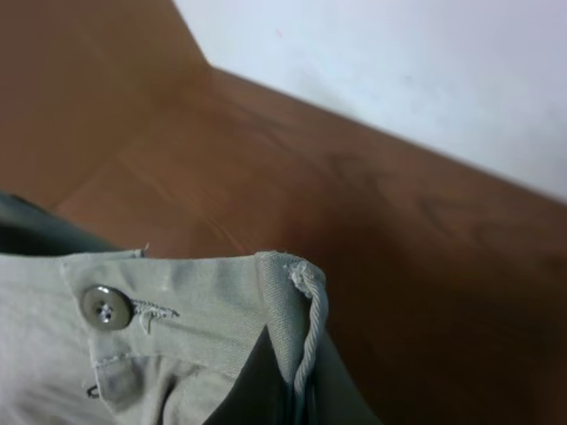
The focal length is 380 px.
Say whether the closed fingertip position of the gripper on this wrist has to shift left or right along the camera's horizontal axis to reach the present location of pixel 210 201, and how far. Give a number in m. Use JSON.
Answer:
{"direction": "left", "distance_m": 0.153}

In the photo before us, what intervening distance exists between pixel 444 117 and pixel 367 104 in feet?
0.523

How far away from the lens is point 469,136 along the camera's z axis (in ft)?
1.965

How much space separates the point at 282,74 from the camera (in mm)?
844

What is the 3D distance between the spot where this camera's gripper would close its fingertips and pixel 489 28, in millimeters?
492

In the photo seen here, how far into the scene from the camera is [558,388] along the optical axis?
0.449 metres

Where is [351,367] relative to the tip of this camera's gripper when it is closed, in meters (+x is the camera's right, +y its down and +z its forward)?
(0.094, 0.186, 0.446)

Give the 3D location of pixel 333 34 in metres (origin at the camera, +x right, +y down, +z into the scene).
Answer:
(0.085, -0.298, 0.635)

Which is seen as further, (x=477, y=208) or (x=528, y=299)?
(x=477, y=208)

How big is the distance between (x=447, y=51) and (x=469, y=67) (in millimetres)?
37

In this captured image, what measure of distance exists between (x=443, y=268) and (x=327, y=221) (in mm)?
209

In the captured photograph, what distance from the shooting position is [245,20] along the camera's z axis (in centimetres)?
78.3

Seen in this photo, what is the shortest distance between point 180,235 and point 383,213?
40.1cm

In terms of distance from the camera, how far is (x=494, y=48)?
17.93 inches

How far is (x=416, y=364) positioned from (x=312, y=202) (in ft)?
1.073

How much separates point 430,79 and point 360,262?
11.87 inches

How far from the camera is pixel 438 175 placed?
657 millimetres

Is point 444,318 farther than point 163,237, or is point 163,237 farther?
point 163,237

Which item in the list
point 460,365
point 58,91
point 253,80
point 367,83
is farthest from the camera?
point 253,80

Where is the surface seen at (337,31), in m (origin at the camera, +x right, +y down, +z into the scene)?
(0.089, -0.298, 0.624)

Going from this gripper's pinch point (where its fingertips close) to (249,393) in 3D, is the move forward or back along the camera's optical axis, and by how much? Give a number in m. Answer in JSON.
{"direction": "back", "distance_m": 0.034}

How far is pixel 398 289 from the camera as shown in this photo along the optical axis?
576mm

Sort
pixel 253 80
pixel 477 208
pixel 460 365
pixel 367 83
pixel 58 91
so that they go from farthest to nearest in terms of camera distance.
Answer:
pixel 253 80, pixel 58 91, pixel 367 83, pixel 477 208, pixel 460 365

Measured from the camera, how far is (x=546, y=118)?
480 millimetres

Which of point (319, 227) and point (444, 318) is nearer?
point (444, 318)

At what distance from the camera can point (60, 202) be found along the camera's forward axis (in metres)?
0.963

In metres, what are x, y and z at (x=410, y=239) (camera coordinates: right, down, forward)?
(0.206, 0.043, 0.613)
